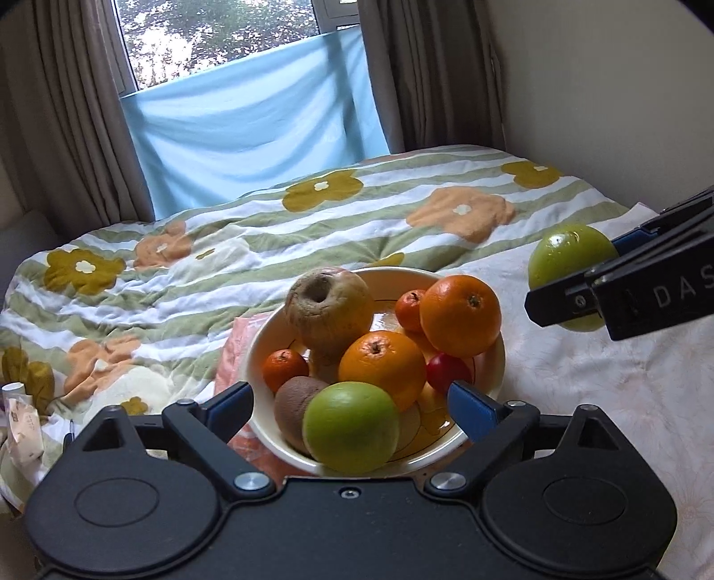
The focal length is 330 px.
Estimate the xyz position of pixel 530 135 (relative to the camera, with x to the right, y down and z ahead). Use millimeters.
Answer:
(761, -737, 1109)

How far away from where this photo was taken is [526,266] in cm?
32.6

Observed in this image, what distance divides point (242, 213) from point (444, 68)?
3.464ft

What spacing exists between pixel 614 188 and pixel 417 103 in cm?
88.5

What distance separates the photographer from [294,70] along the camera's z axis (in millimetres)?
1162

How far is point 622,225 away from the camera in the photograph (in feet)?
1.147

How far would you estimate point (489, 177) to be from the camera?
0.950 metres

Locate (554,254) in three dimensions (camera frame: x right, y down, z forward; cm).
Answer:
(9.6, -2.7, 13.5)

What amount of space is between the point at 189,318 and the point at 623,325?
2.580 ft

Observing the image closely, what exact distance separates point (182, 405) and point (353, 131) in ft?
5.167

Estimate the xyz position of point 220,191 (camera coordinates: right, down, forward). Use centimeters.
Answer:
(-60.5, -55.3, 140.0)

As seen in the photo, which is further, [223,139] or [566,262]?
[223,139]

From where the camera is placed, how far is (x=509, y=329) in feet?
0.886

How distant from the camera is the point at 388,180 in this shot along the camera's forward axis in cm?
100.9

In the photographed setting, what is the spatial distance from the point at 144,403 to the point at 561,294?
643 mm

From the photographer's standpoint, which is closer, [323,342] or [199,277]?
[323,342]

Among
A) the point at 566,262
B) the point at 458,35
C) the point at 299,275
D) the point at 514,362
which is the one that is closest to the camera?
the point at 566,262

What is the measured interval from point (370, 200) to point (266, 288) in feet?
1.372

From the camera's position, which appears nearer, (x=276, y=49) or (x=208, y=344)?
(x=208, y=344)

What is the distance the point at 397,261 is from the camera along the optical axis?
0.671m

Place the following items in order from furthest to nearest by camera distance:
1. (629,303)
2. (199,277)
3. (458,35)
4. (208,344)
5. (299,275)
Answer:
(458,35) > (199,277) > (299,275) > (208,344) > (629,303)

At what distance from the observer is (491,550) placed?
0.042 meters

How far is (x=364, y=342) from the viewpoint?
222mm
